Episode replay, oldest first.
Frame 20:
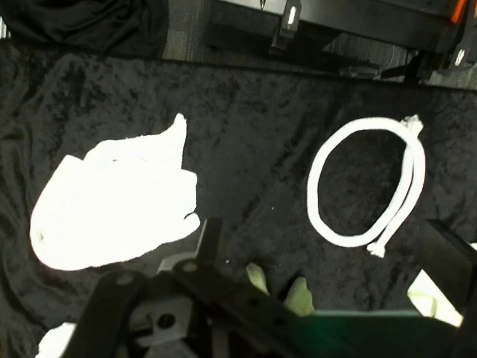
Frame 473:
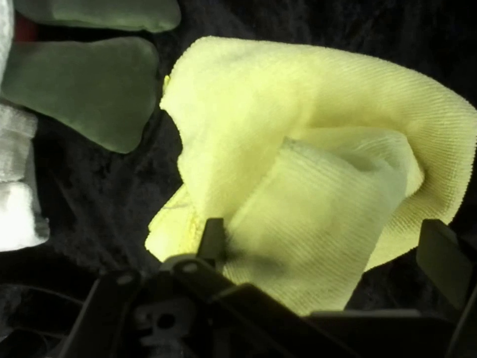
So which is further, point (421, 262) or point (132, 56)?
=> point (132, 56)
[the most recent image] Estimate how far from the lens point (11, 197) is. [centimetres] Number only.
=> 22.2
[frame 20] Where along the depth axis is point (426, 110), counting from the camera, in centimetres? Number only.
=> 46.9
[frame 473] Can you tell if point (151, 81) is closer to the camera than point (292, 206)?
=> No
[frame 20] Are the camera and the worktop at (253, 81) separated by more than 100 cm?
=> No
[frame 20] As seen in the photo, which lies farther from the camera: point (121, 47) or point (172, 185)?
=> point (121, 47)
